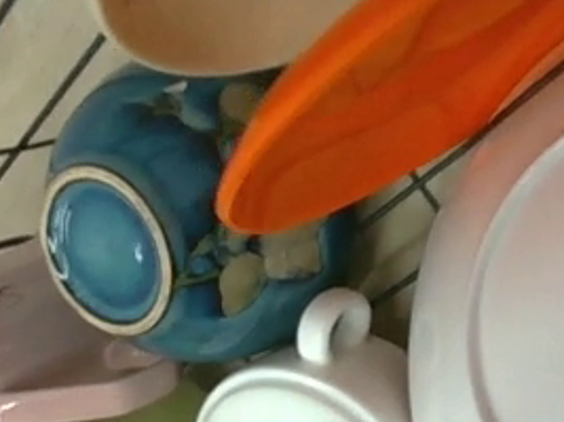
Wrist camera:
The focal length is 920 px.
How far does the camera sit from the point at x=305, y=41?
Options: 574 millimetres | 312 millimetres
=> 312 millimetres
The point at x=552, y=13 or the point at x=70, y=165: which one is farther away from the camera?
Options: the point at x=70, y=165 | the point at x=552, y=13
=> the point at x=70, y=165
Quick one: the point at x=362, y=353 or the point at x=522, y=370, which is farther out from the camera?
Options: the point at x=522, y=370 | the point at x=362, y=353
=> the point at x=362, y=353
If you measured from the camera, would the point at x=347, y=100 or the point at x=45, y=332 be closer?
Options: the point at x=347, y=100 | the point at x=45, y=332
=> the point at x=347, y=100
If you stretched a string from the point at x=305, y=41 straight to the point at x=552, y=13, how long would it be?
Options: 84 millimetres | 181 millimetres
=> 84 millimetres
